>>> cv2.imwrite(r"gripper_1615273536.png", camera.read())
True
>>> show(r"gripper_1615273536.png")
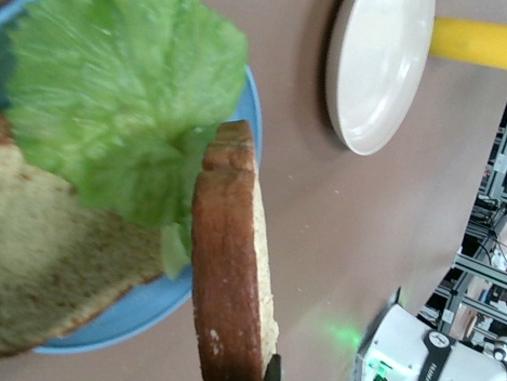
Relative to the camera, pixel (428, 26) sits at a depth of 482mm.
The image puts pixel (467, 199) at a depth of 1238mm.
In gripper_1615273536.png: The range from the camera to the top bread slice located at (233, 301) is 116mm.
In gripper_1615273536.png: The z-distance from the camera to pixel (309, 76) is 373mm.
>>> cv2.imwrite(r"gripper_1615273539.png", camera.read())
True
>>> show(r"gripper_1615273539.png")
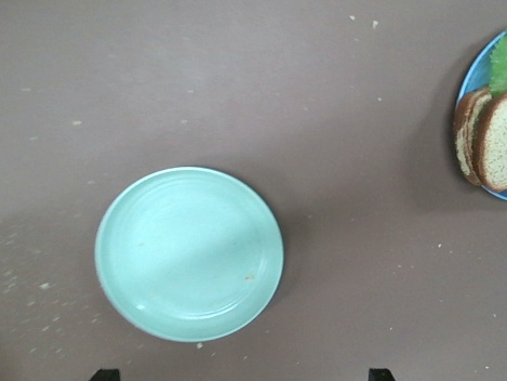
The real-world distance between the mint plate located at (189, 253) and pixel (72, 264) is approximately 130mm.
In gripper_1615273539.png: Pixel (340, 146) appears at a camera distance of 460mm.
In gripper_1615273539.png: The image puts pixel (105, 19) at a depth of 426mm.
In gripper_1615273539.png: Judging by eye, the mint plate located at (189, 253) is 467mm from the camera.
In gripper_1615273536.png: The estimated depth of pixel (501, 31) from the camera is 480mm.
